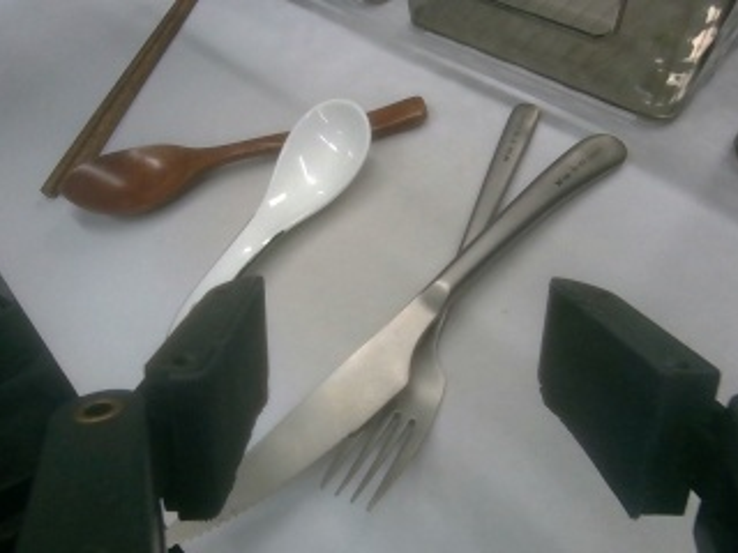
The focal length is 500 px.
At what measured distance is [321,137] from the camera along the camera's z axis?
229 millimetres

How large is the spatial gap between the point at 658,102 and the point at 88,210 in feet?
0.866

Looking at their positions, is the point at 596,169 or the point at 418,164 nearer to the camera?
the point at 596,169

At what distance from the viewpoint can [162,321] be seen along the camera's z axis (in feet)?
0.713

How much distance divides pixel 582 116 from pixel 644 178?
0.138 feet

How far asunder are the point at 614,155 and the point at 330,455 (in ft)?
0.546

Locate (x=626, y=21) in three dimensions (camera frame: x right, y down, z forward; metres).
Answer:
(0.099, -0.099, 0.194)

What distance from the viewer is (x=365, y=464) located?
6.89 inches

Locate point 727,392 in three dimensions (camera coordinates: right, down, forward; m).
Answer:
(0.119, 0.039, 0.167)

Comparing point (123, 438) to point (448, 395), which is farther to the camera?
point (448, 395)

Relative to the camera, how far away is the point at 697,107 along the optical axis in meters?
0.222

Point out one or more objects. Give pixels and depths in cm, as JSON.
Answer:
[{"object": "knife", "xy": [390, 351], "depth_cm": 18.0}]

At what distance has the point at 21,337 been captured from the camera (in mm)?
350

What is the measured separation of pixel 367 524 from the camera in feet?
0.546

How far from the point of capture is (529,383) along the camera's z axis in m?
0.179

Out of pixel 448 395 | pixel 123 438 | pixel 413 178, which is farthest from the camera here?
pixel 413 178

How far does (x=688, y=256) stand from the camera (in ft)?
0.627

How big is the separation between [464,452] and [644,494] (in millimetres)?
103
